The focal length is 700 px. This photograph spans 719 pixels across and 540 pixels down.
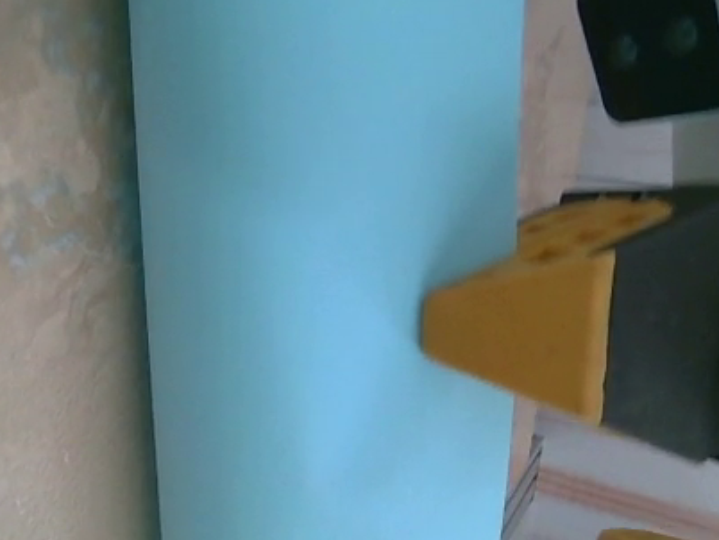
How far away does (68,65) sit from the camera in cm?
13.1

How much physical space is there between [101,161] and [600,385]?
11.2 centimetres

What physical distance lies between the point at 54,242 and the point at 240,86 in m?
0.048

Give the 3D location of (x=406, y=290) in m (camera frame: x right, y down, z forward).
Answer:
(0.010, 0.005, 0.152)

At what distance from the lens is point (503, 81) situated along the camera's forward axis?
15.5 centimetres

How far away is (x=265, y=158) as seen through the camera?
0.439 ft

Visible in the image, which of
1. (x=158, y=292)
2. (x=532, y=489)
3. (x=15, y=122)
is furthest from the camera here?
(x=532, y=489)

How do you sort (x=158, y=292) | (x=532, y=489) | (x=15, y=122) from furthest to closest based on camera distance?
(x=532, y=489), (x=158, y=292), (x=15, y=122)

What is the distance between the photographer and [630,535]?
0.089 m

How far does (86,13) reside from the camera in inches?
5.25

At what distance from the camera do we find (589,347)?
144 mm

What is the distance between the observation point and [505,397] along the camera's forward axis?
17.2 centimetres

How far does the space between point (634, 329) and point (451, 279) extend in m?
0.038

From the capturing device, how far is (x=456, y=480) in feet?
0.553

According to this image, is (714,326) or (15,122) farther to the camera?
(714,326)

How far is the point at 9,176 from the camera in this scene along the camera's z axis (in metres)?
0.122

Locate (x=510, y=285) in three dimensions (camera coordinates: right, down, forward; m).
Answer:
(0.031, 0.003, 0.149)

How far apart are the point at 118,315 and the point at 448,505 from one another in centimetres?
9.0

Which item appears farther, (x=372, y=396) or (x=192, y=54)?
(x=372, y=396)

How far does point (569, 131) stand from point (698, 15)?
0.443 m

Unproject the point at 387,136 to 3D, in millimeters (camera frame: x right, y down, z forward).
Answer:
(5, -26, 142)

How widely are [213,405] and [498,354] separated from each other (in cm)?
6.1

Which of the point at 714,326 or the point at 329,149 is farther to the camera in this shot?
the point at 714,326
